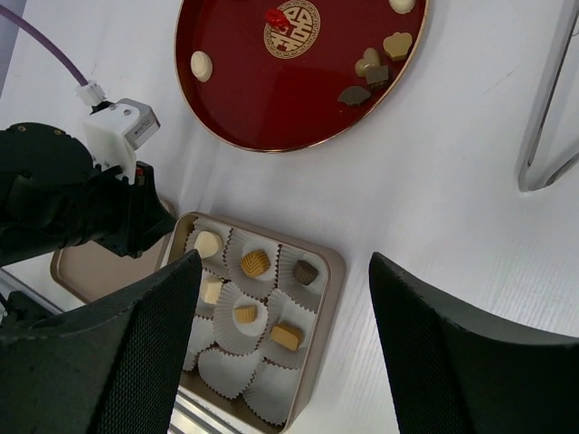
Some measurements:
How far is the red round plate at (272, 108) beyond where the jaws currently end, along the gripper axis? Approximately 27.7 centimetres.
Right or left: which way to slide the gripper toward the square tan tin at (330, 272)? Looks like right.
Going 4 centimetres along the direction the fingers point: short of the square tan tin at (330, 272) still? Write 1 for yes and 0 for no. 1
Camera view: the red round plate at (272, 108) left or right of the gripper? Left, that's it.
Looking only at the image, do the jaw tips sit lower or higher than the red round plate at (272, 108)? In the image, the jaw tips appear lower than the red round plate at (272, 108).
